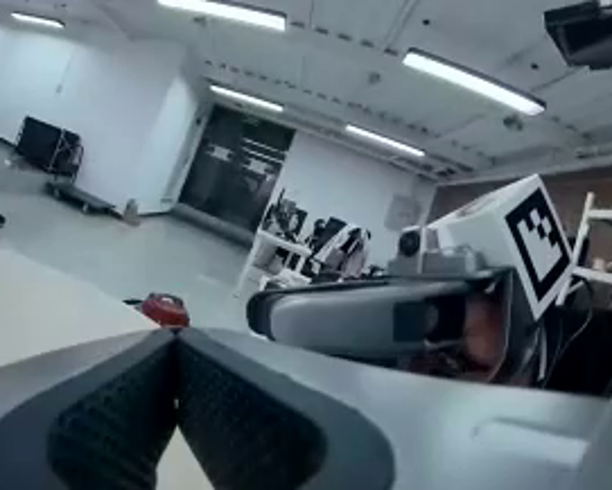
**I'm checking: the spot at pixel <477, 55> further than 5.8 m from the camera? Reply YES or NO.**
NO.

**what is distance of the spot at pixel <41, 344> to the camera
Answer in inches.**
18.6 in.

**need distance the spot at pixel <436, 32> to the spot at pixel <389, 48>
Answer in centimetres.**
62.4 cm.

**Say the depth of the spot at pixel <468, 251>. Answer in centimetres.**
19.2 cm.

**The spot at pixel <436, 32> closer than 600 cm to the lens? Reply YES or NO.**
YES.

